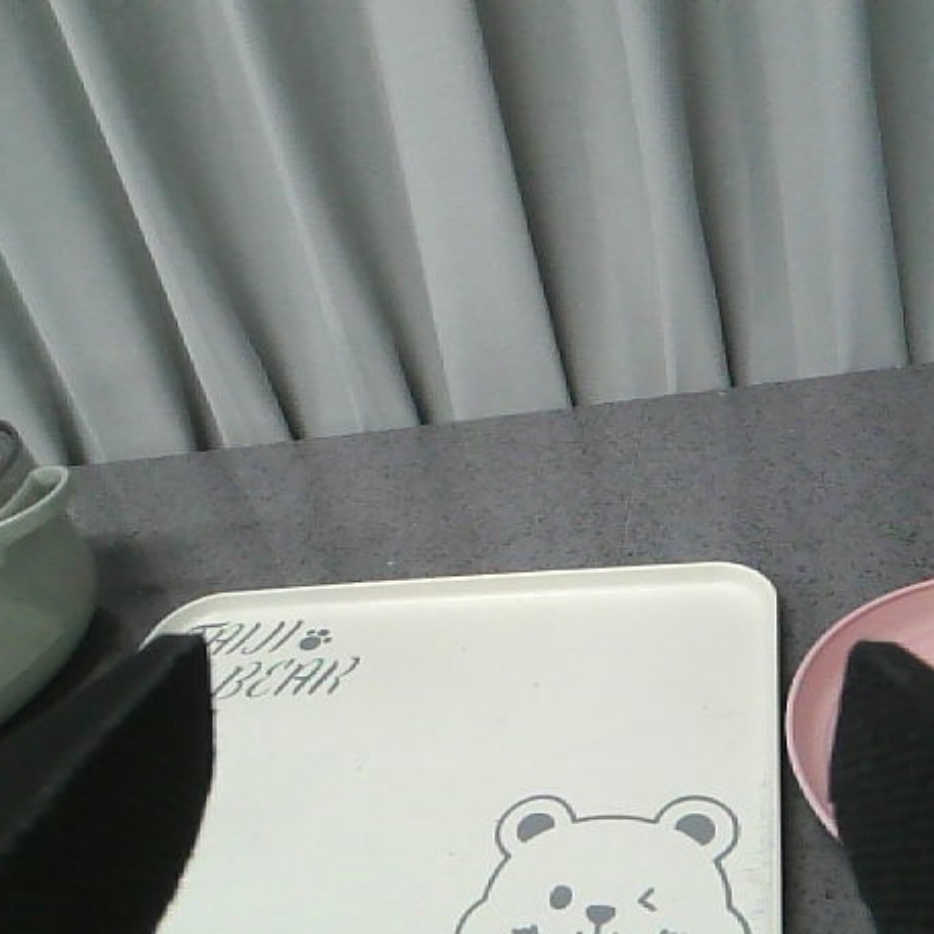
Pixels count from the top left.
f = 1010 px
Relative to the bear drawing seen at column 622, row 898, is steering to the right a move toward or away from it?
toward
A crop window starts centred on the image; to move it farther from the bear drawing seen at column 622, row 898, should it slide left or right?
left
